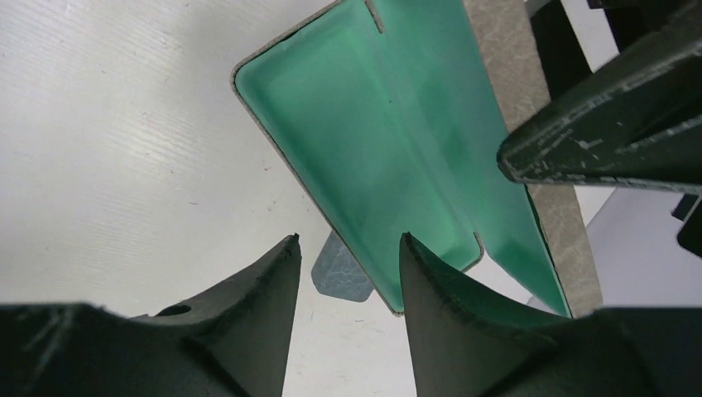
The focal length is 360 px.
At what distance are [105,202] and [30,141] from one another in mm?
65

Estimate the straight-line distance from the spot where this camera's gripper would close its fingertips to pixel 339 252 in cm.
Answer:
21.6

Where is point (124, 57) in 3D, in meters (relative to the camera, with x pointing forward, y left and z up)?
(0.265, 0.163, 0.104)

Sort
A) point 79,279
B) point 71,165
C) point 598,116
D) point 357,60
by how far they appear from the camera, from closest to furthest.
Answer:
point 598,116, point 357,60, point 71,165, point 79,279

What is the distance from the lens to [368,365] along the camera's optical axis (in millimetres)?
504

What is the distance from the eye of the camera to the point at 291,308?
0.125 m

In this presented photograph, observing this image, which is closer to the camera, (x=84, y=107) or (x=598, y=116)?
(x=598, y=116)

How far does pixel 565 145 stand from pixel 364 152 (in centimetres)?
10.4

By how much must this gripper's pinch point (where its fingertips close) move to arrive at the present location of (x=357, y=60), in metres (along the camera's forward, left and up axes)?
(0.026, -0.008, 0.085)

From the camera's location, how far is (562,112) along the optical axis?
10.3 cm

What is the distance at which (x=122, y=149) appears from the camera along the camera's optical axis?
0.948ft

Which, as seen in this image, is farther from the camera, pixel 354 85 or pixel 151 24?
pixel 151 24

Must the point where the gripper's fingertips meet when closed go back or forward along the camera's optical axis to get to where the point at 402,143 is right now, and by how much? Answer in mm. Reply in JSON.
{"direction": "forward", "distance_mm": 43}

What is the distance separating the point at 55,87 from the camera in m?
0.258

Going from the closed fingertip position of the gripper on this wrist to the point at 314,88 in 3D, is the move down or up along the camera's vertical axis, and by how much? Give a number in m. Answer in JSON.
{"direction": "up", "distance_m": 0.072}

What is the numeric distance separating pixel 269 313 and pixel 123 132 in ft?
0.852

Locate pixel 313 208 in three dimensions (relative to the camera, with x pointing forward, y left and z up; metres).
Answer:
(0.370, 0.033, -0.012)

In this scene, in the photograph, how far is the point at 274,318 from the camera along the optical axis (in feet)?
0.325

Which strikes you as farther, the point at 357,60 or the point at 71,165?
the point at 71,165

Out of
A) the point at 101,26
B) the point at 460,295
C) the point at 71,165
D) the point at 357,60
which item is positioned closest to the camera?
the point at 460,295

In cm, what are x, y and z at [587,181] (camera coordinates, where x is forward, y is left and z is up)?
(10.7, -7.5, 0.5)

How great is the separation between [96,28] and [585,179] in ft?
1.018

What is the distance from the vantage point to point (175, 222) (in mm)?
327

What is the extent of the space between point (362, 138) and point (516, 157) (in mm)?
95

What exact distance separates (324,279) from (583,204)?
415 millimetres

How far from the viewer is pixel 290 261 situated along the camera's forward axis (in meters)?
0.124

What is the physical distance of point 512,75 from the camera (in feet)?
0.351
